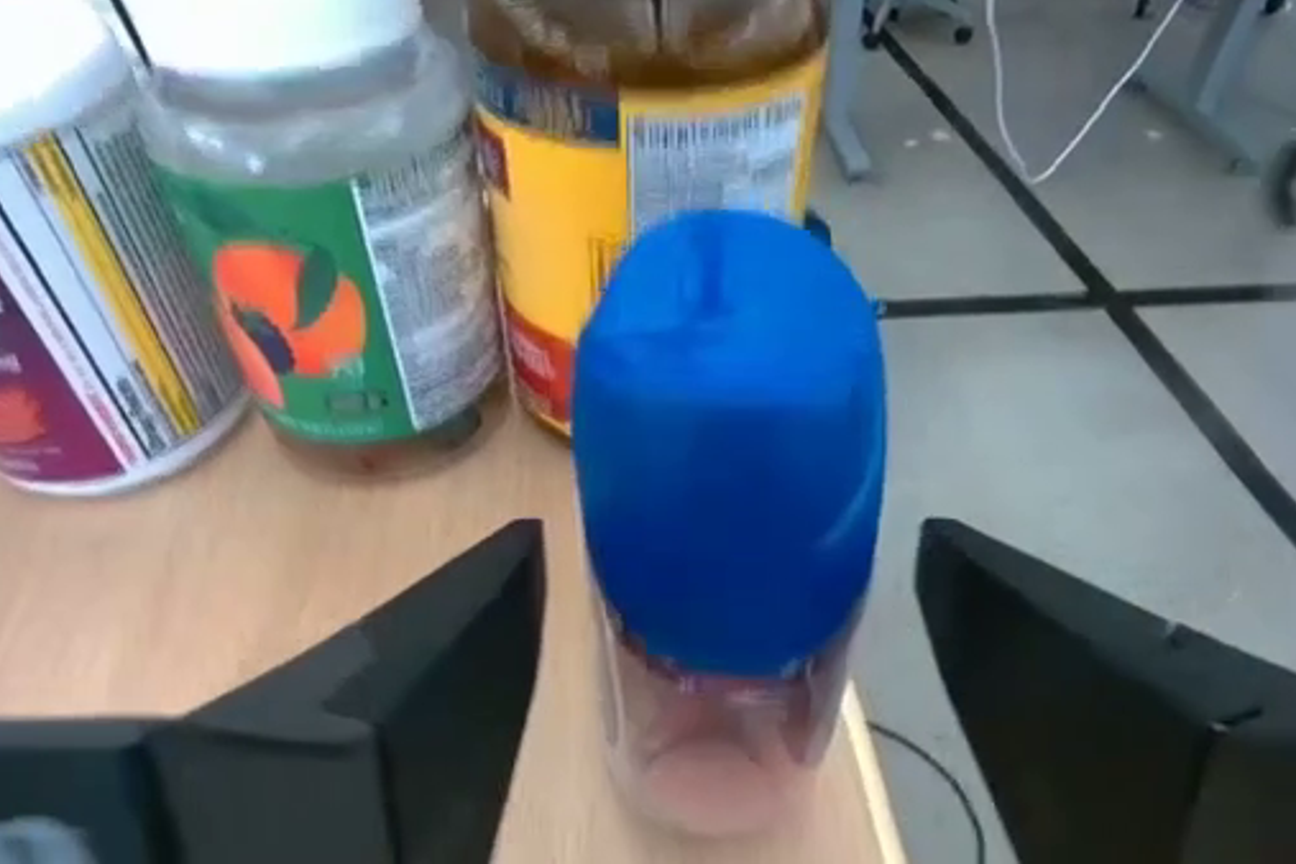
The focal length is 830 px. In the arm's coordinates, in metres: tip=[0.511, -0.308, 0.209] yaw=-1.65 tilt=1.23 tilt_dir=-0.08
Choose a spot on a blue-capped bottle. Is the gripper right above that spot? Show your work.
Blue-capped bottle: pixel (724, 458)
Going straight down, the gripper lands at: (730, 548)
Error right in the picture: about -0.003 m
Error up in the picture: about -0.009 m (measured parallel to the ground, though from here the point appears above the landing spot)
Picture right, in the arm's axes = (cos(yaw), sin(yaw)) = (cos(-1.65), sin(-1.65)) = (-0.079, -0.997)
Picture up, in the arm's axes = (-sin(yaw), cos(yaw)) = (0.997, -0.079)
Move = error right * picture right + error up * picture up = -0.003 * (-0.079, -0.997) + (-0.009) * (0.997, -0.079) = (-0.009, 0.004) m
New position = tip + move = (0.511, -0.308) + (-0.009, 0.004) = (0.502, -0.304) m
Length of the move = sqrt((-0.009)^2 + 0.004^2) = 0.010 m
Lined up (within 0.02 m)? 0.010 < 0.02, so yes
